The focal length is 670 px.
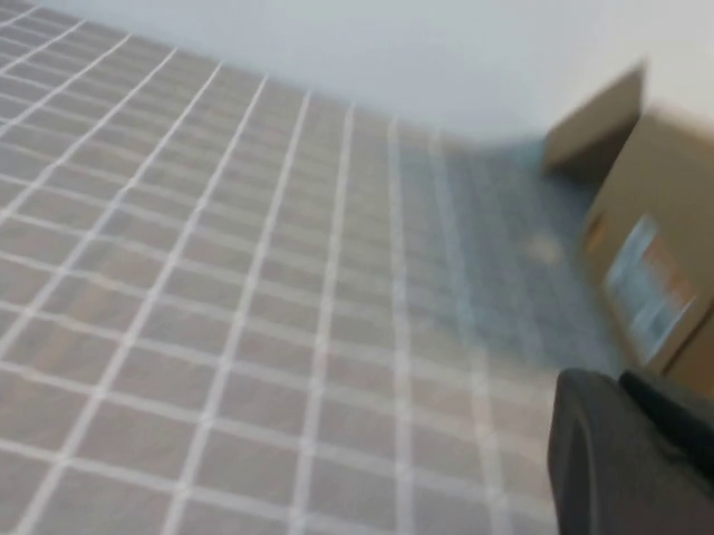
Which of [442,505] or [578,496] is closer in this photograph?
[578,496]

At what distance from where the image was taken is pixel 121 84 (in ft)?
1.99

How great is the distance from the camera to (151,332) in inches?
13.59

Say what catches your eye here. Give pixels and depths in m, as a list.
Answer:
- box (669, 190): 0.492 m
- pale label (646, 280): 0.483 m

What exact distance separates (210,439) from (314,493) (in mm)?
51

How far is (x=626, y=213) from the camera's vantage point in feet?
1.78

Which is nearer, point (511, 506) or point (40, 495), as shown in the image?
point (40, 495)

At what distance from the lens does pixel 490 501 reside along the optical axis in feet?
1.07

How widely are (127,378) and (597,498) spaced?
0.27 meters

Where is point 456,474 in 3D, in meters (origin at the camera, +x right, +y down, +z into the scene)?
(0.051, 0.094, 0.331)

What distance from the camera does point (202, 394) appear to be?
0.32 m

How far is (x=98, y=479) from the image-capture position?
26.6cm

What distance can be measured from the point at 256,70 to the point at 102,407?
0.52m

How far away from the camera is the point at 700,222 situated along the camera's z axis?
44.5 cm

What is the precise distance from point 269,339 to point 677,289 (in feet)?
0.88

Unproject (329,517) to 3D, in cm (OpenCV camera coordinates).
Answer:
(-1.0, 9.9, 28.6)

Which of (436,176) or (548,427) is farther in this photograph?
(436,176)

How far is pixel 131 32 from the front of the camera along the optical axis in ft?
2.36
